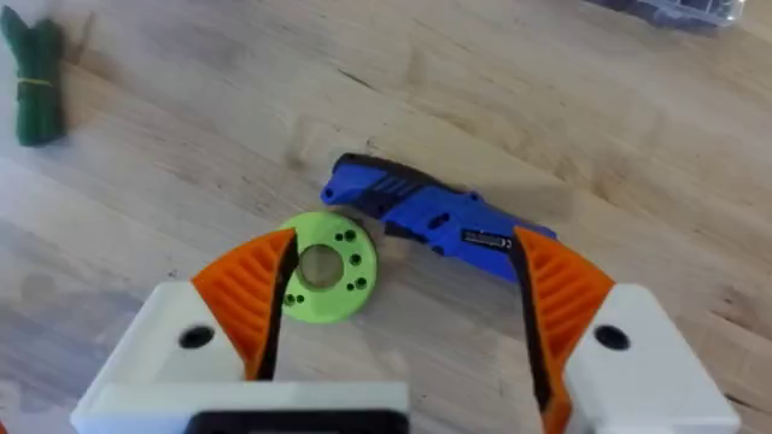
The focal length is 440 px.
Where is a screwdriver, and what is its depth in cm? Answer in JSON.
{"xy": [428, 217], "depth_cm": 32.5}
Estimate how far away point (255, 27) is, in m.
0.357
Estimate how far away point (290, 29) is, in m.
0.358
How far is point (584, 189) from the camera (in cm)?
36.9
